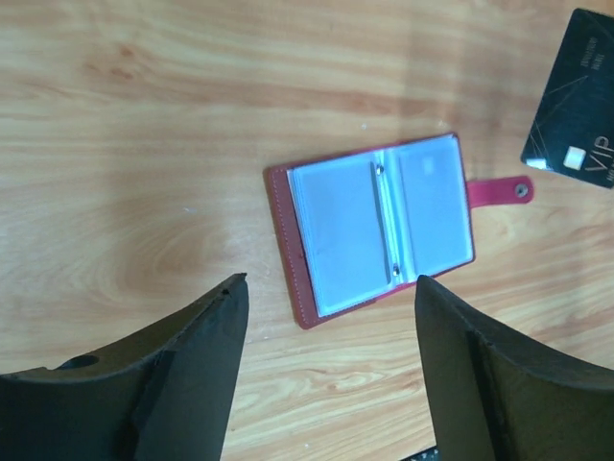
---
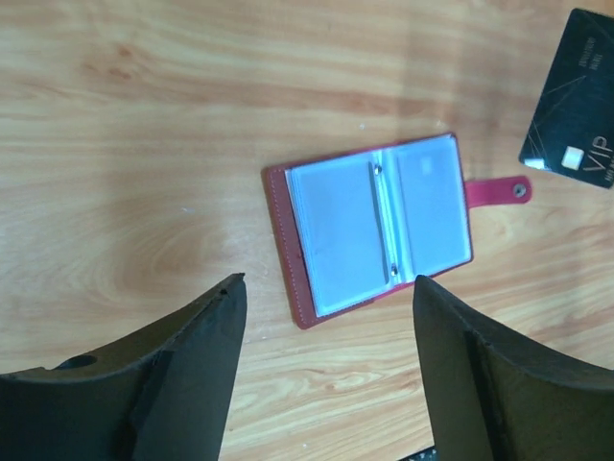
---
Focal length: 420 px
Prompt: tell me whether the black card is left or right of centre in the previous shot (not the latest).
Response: right

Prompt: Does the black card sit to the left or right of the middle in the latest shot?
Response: right

